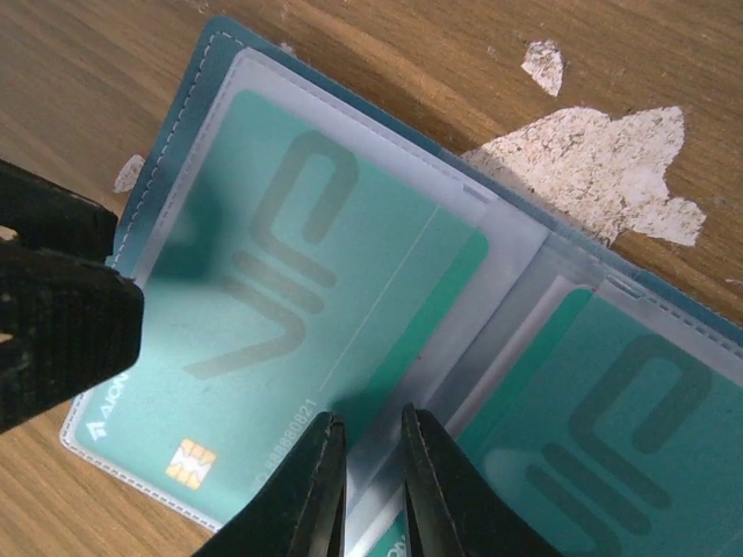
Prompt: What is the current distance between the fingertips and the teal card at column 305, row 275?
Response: 3.7 centimetres

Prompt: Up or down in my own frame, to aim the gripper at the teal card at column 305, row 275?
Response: up

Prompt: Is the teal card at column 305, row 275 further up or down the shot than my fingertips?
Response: up

